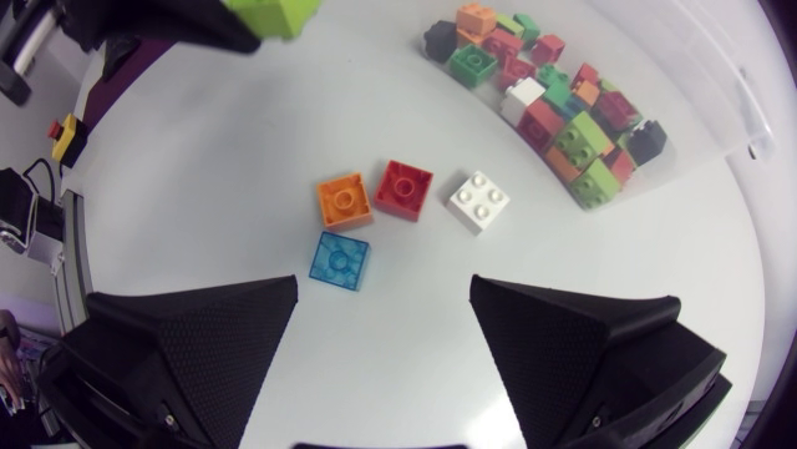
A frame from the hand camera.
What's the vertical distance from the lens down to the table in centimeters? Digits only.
19.5
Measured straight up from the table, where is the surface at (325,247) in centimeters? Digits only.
2.1
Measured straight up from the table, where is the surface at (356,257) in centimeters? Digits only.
2.0
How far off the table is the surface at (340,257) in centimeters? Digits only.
2.0
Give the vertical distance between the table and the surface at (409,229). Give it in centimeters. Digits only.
0.0
